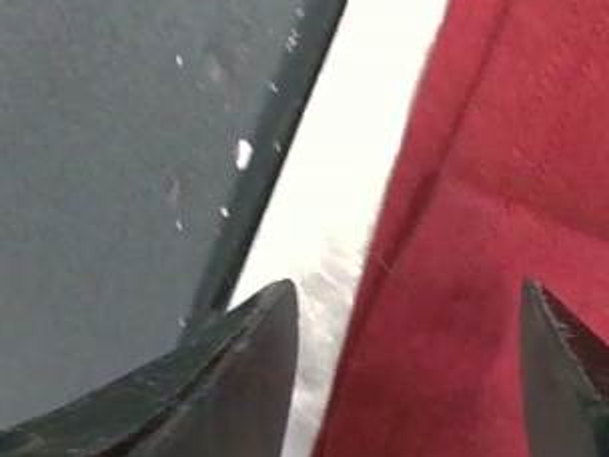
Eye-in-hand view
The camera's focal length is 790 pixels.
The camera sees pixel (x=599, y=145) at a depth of 15 cm.
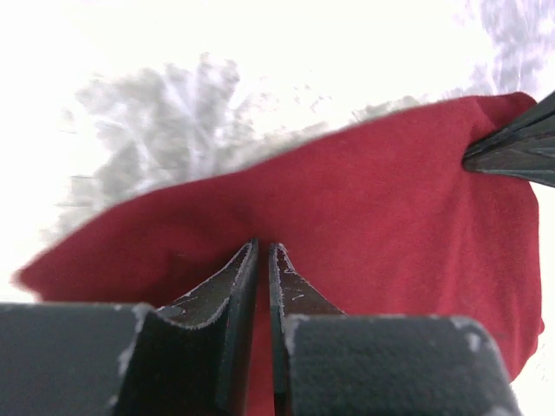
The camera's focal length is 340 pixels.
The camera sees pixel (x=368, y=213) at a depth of 18 cm.
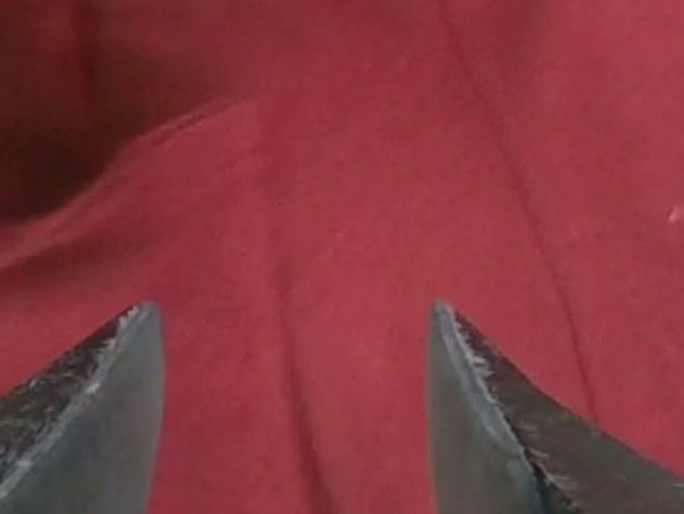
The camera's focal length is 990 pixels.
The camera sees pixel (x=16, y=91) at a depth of 27 cm.
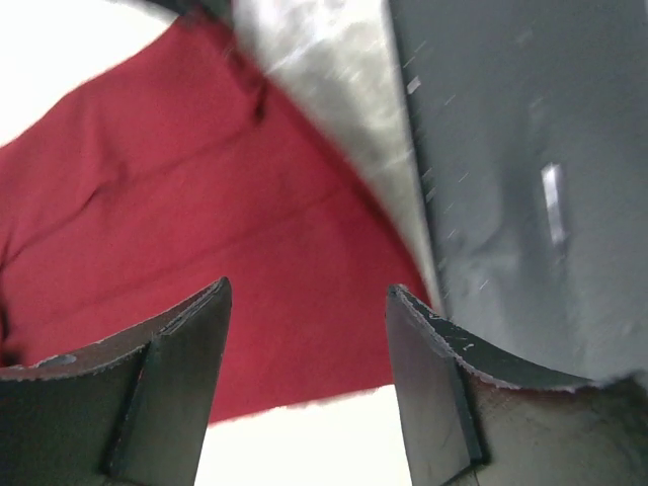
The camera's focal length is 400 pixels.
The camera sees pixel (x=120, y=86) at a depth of 29 cm.
